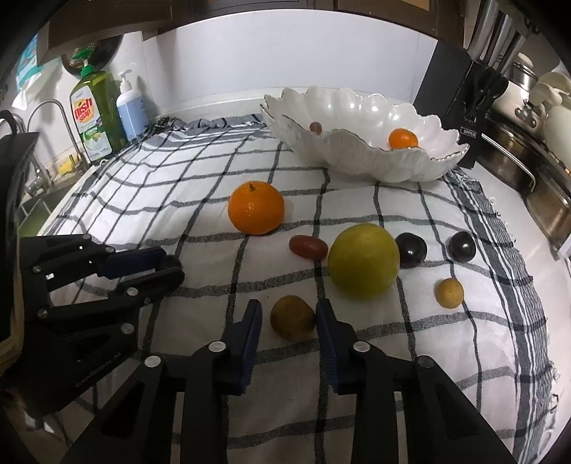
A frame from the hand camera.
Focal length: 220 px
[INFO] nearer of the small orange fruit at pixel (x=256, y=210) and the soap bottle at pixel (x=129, y=102): the small orange fruit
[INFO] the brown-green round fruit at pixel (x=292, y=318) - width: 2.7cm
[INFO] the small orange fruit at pixel (x=256, y=210) span across: 4.5cm
[INFO] the brown-green round fruit at pixel (x=292, y=318) distance to camera: 11.5cm
[INFO] depth to the white scalloped bowl at pixel (x=352, y=145): 16.7cm
